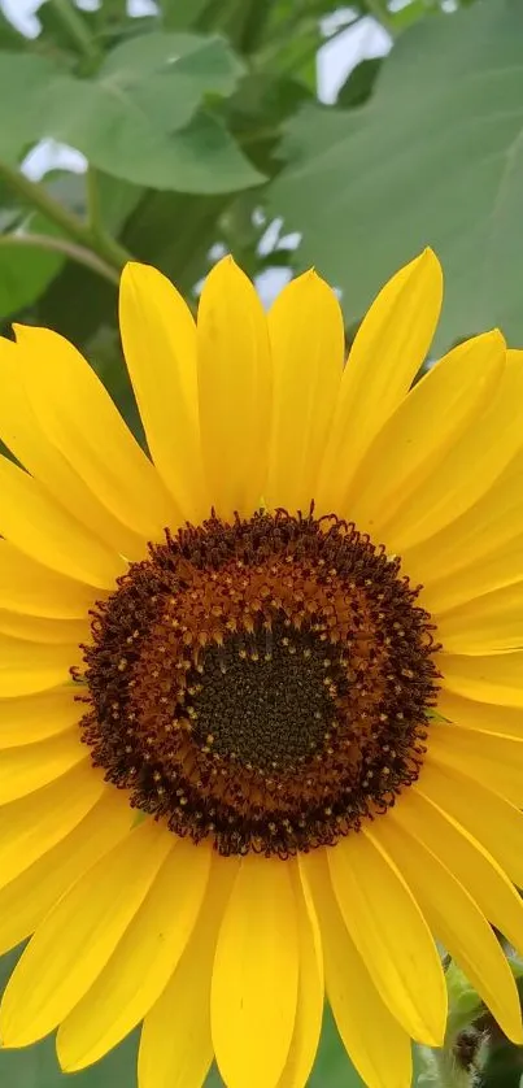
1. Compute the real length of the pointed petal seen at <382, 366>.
approx. 6 centimeters
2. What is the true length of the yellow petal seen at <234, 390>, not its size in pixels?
approx. 6 centimeters
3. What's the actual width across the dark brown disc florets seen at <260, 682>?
approx. 8 centimeters
